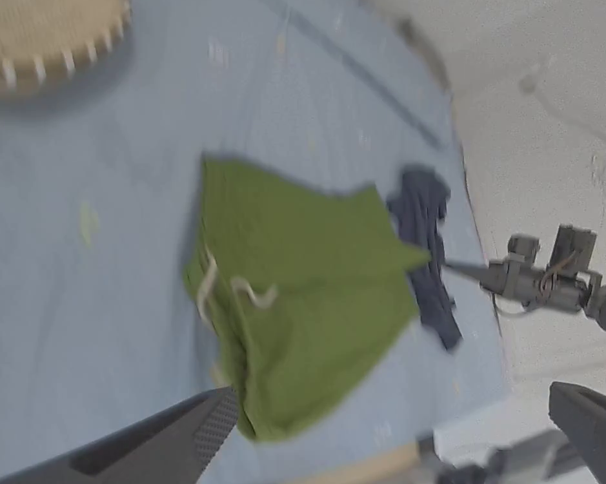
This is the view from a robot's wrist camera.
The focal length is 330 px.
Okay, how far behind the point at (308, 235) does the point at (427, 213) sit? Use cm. 31.0cm
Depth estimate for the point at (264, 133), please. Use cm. 57.0cm
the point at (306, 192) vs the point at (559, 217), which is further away The point at (559, 217)
